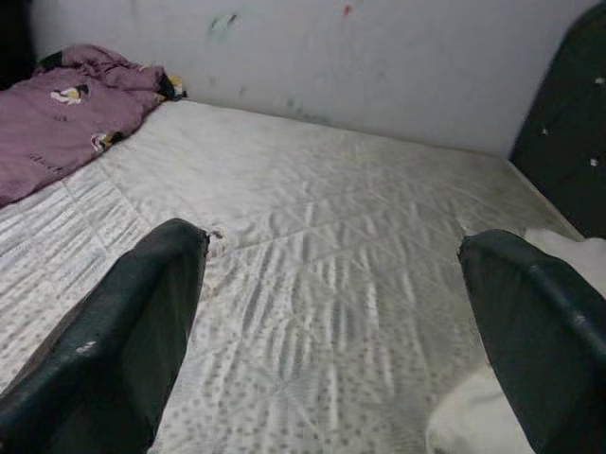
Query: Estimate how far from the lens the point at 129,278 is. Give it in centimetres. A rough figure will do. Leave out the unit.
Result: 7
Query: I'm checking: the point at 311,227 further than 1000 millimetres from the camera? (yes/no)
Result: no
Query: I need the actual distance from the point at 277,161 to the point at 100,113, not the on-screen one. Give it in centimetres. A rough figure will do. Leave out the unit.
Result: 54
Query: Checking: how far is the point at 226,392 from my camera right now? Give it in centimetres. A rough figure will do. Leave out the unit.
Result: 50
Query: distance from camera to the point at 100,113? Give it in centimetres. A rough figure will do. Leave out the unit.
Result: 113
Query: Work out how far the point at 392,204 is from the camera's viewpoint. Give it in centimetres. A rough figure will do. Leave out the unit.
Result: 100
